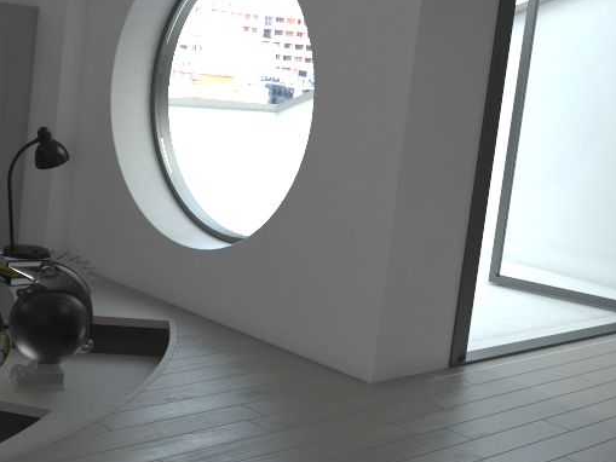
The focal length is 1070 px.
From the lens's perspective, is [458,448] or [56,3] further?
[56,3]

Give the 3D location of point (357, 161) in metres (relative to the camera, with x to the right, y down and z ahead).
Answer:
(0.20, -0.29, 4.38)

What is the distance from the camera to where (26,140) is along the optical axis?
588cm

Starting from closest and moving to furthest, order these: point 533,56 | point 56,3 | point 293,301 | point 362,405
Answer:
point 362,405
point 293,301
point 56,3
point 533,56

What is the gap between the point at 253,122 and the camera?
24.3 m

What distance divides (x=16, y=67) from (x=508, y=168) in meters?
2.98

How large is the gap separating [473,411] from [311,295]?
0.85m

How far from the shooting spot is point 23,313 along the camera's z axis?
422 centimetres

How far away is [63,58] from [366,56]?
2.02 meters

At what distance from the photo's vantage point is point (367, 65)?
433cm

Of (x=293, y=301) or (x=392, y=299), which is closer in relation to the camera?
(x=392, y=299)

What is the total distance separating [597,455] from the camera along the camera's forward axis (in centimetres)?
388

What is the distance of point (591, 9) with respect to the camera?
2698 cm

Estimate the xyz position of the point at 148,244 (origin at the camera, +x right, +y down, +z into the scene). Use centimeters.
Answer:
(-80, 7, 537)

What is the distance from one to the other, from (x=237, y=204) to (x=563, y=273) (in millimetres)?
8908

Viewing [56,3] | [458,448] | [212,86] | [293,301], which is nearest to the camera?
[458,448]

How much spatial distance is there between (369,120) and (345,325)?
33.7 inches

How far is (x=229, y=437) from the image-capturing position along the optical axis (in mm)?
3600

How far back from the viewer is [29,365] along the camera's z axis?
4.40 metres

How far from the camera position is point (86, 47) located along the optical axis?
569cm

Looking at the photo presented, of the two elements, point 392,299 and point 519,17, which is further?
point 519,17

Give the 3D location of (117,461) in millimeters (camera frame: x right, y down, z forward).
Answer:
(-577, 699, 3287)

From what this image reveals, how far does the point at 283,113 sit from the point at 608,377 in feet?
65.5
